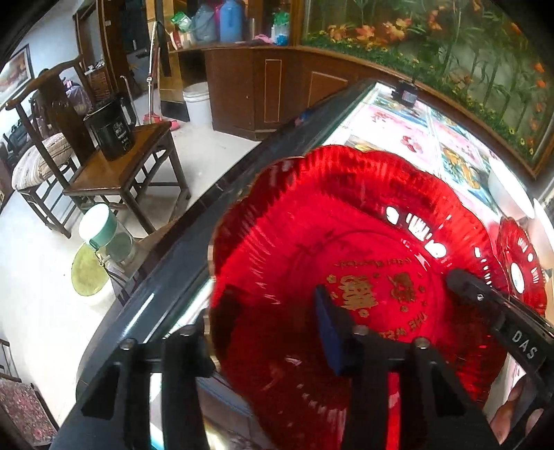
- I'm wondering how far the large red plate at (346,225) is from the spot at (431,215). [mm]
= 76
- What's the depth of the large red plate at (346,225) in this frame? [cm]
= 15.7
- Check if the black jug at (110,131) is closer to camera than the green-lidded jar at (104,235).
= no
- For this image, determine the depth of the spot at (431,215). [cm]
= 13.9
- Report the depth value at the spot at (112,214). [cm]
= 24.2
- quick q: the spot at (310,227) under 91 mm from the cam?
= no
